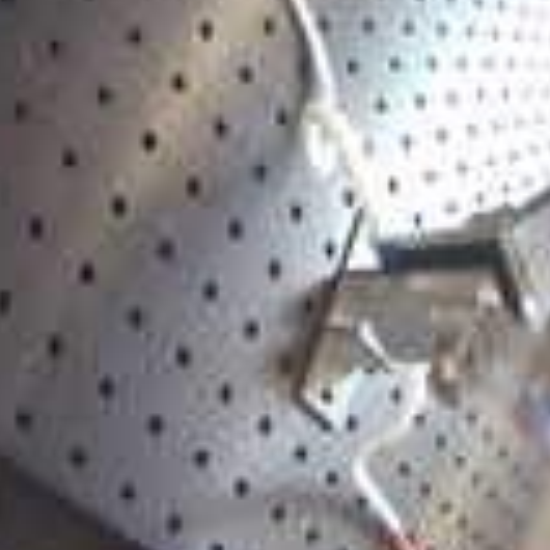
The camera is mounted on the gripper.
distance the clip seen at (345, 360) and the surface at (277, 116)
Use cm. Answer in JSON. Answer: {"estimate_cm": 9.7}
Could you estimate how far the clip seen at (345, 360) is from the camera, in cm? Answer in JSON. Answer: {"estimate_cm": 27.4}
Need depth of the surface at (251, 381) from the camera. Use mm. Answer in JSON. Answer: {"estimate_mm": 247}
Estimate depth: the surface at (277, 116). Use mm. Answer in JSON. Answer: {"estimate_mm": 260}
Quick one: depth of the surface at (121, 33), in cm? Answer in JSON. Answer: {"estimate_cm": 21.3}
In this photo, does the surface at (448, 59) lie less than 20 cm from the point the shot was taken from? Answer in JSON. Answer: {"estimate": false}
